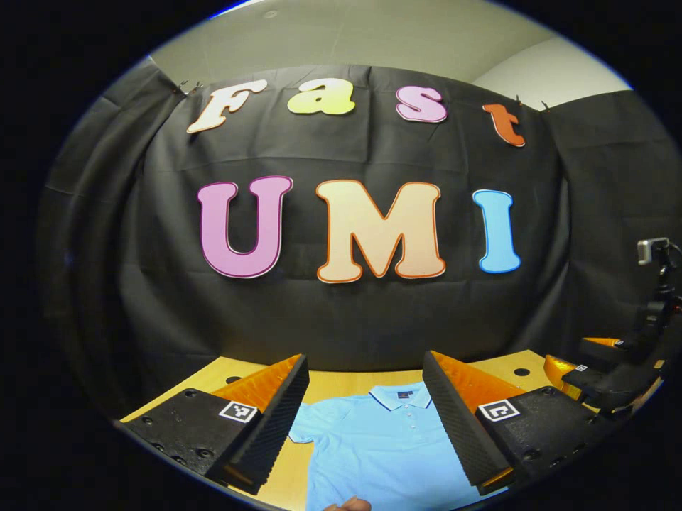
Of the point at (470, 410) and the point at (222, 245), is the latter farther from the camera? -> yes
In this picture, how far from the camera is the point at (372, 271)? (Unit: millimetres) -> The camera is 567 mm from the point at (372, 271).
Find the depth of the point at (411, 105). (Unit: millimetres) -> Approximately 601 mm.
Looking at this photo, what's the depth of the point at (458, 352)? (Unit: millimetres) -> Around 555 mm.
If you measured straight from the point at (413, 316) to the point at (277, 143) with a ruler, what would you get? (Unit: millimetres) -> They're about 691 mm apart.
